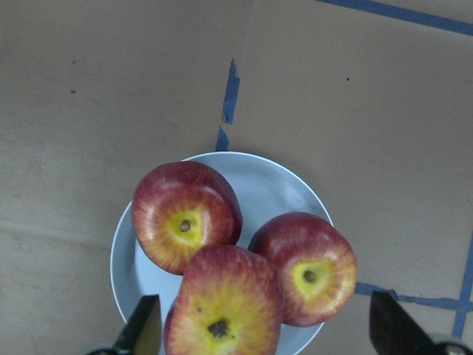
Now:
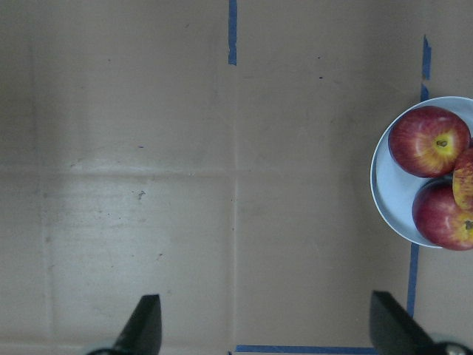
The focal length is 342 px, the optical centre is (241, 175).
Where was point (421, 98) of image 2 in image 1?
[216, 148]
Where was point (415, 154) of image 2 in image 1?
[141, 237]
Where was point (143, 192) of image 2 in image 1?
out of view
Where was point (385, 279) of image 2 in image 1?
out of view
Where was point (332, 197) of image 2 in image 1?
[67, 270]
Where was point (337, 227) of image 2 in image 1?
[69, 317]
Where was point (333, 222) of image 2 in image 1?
[65, 308]
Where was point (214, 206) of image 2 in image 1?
out of view
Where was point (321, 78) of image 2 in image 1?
[73, 92]
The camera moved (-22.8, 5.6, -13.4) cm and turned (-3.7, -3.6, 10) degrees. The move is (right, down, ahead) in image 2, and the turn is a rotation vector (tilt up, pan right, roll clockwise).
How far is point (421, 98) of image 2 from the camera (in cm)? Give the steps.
In image 1: (216, 148)
Lens distortion: small
With the camera's turn undone = (216, 148) rotated by (3.7, 3.6, -10) degrees = (231, 129)
Disparity in x = 231 - 421 = -190 px
Pixels from centre = 231 - 241 = -10 px
Depth = (focal length * move right - pixels from centre * move ahead) / disparity = (342 * (-22.8) - (-10) * (-13.4)) / (-190) = (-7797.6 - 134) / (-190) = -7931.6 / (-190) = 41.7 cm
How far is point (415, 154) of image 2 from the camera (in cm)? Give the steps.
In image 1: (141, 237)
Lens distortion: small
With the camera's turn undone = (141, 237) rotated by (3.7, 3.6, -10) degrees = (175, 228)
Disparity in x = 175 - 415 = -240 px
Pixels from centre = 175 - 241 = -66 px
Depth = (focal length * move right - pixels from centre * move ahead) / disparity = (342 * (-22.8) - (-66) * (-13.4)) / (-240) = (-7797.6 - 884.4) / (-240) = -8682 / (-240) = 36.2 cm
